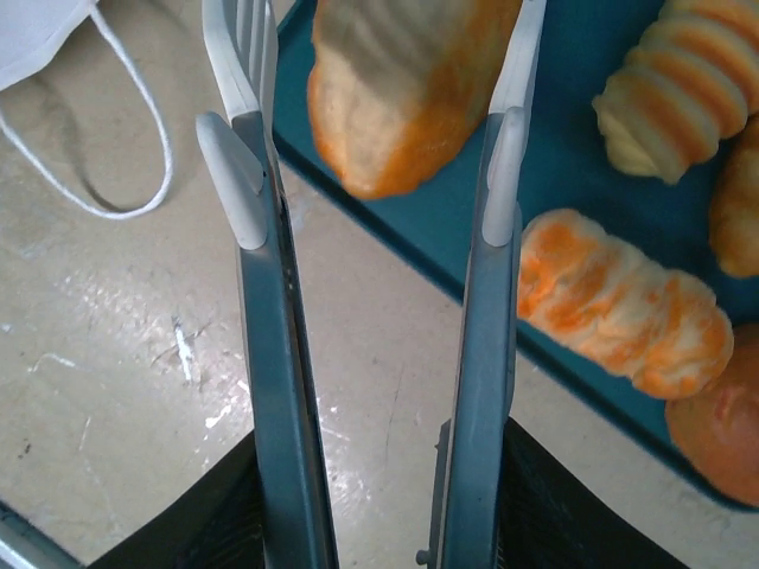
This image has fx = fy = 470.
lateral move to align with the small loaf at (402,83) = 6 millimeters right
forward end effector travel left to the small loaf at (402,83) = 150 millimeters
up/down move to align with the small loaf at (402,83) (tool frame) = 56 millimeters up
